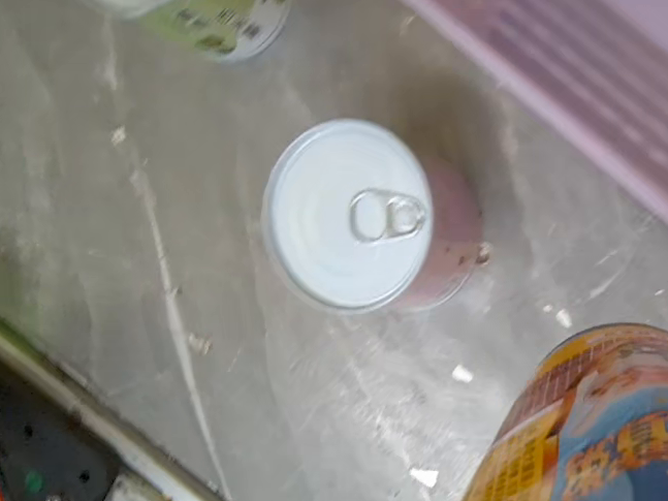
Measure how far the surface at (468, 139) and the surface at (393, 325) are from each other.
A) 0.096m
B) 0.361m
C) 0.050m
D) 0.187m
A) 0.096m
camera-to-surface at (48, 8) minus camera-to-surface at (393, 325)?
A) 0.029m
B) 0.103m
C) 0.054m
B) 0.103m
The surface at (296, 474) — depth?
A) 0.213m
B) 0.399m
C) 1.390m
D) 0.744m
B) 0.399m
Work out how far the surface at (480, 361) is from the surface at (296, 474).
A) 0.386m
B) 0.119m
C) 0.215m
B) 0.119m
